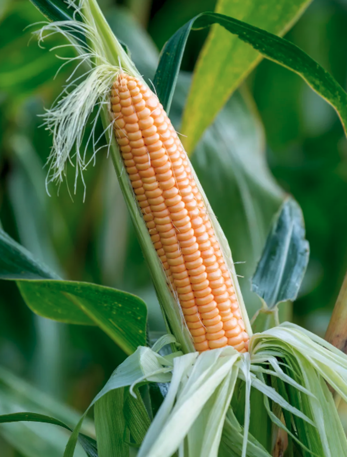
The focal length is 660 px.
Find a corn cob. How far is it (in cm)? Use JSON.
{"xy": [176, 217], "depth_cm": 38.9}
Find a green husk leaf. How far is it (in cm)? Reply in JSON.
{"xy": [282, 257], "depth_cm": 49.1}
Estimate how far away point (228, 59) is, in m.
0.530
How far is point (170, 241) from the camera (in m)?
0.392
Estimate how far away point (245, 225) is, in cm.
65.7
